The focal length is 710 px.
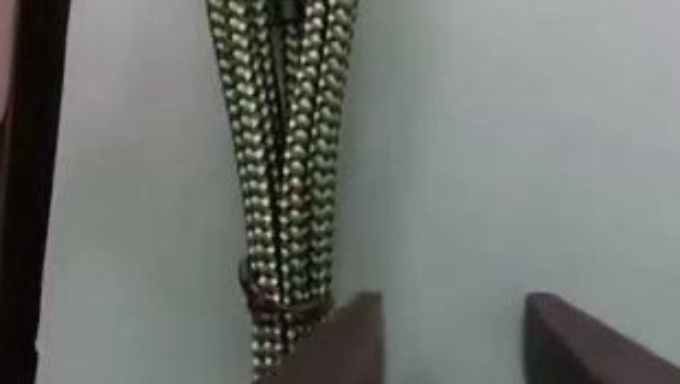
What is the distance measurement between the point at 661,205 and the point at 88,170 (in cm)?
10.2

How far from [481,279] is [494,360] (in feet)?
0.047

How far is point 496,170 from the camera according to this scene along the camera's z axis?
0.118 metres

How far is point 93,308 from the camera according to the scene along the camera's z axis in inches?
5.46

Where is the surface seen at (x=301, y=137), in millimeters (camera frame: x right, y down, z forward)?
(-6, -9, 113)

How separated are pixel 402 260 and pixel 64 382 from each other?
7.1cm

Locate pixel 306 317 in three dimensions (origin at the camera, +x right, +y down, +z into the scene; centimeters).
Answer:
(-0.5, 2.0, 11.6)

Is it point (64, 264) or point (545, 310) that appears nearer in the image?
point (545, 310)

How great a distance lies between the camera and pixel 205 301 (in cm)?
13.3

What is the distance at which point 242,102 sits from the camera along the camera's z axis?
0.114 m

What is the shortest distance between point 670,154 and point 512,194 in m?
0.026

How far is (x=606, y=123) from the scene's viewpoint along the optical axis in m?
0.113

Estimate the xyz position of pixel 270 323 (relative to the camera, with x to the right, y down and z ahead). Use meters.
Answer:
(-0.011, 0.021, 0.116)

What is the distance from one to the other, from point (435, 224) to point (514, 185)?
0.015m

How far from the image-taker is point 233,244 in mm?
130

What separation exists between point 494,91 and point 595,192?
24 mm

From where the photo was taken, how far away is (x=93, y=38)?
134 millimetres

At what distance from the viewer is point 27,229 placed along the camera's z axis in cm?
13.7

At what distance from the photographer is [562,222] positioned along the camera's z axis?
0.116m
